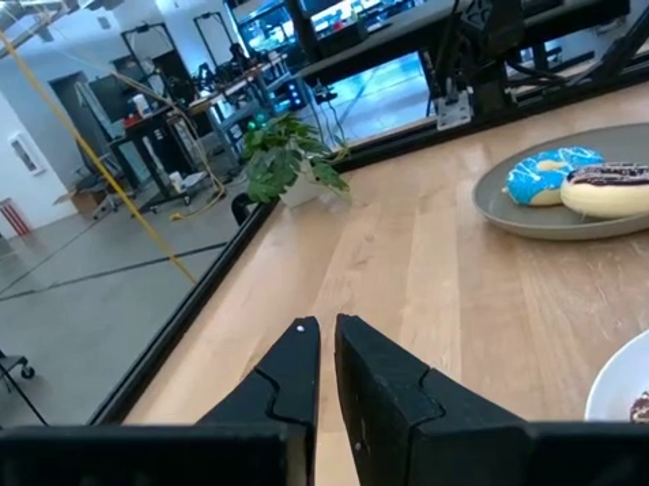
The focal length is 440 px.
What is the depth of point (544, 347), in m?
0.287
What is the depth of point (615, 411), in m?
0.217
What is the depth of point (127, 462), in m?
0.035
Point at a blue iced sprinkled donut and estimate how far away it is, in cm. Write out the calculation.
Position in the image: (536, 177)
Endpoints: (517, 203), (576, 147)
Size in pixels = √((576 − 517)² + (203 − 147)²) = 81 px
Actual size ≈ 7.3 cm
Distance from the camera = focal length × actual size ÷ size in pixels = 440 × 7.3 ÷ 81 = 39.7 cm
